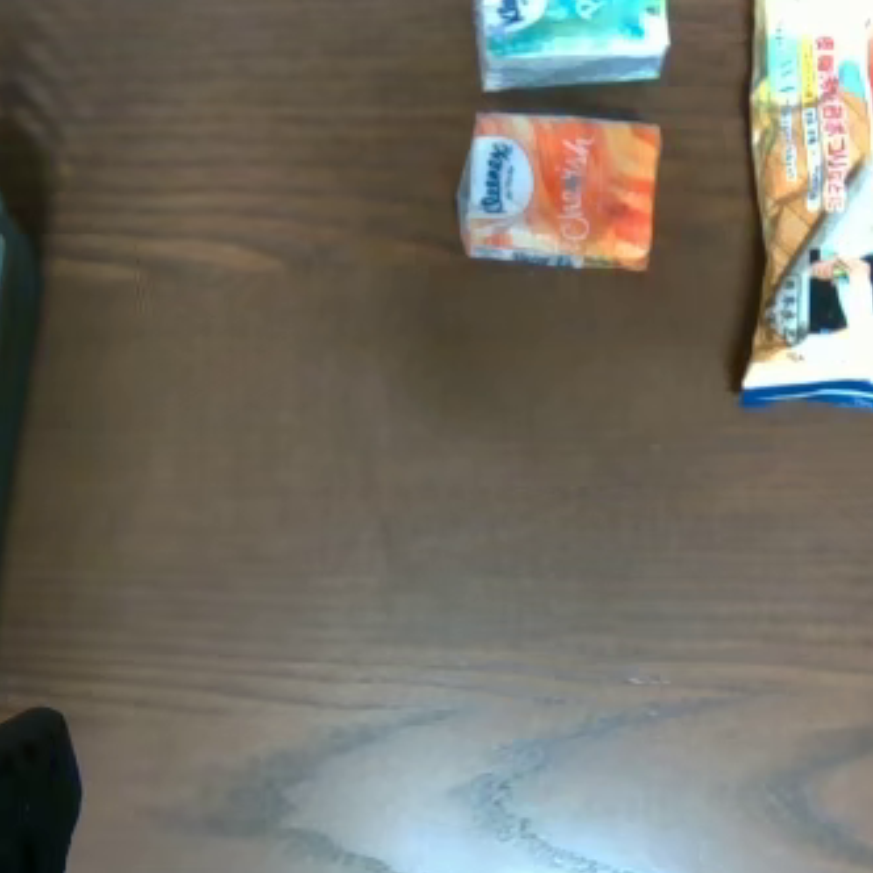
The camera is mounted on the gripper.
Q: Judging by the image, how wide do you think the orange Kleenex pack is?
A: roughly 73 mm
